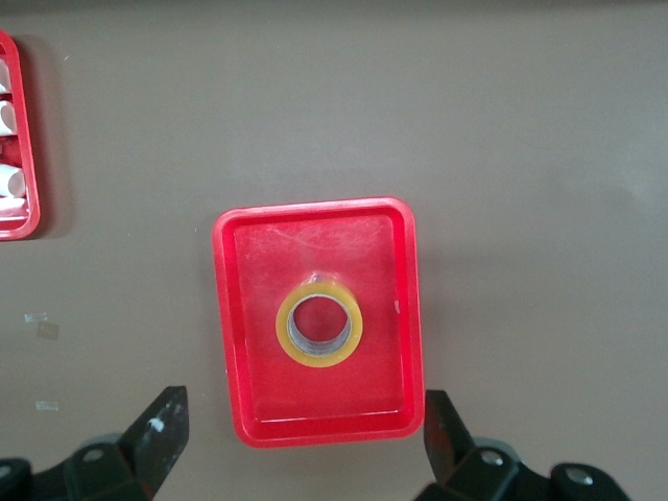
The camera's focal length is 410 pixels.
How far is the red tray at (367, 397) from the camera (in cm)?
56.5
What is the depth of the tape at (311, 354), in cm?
53.3
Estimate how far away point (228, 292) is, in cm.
53.8
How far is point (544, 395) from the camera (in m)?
0.584
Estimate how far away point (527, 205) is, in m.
0.554
